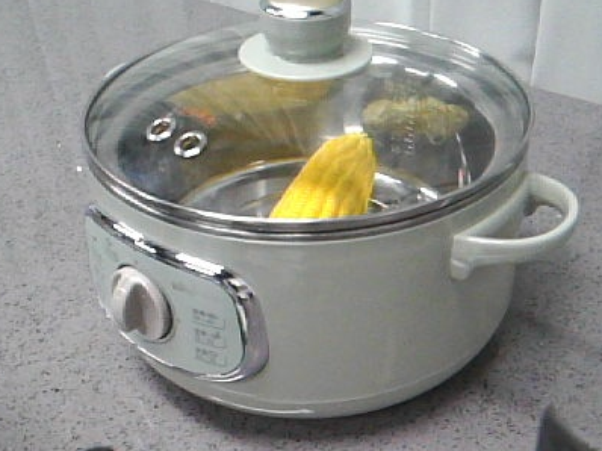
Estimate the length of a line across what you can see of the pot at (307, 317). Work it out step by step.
True size ≈ 24.3 cm
Opposite edges: (106, 311), (528, 100)
Size in the image = √((528 − 106)² + (311 − 100)²) = 472 px
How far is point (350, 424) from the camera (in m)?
0.412
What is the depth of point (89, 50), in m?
0.840
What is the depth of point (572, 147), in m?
0.646
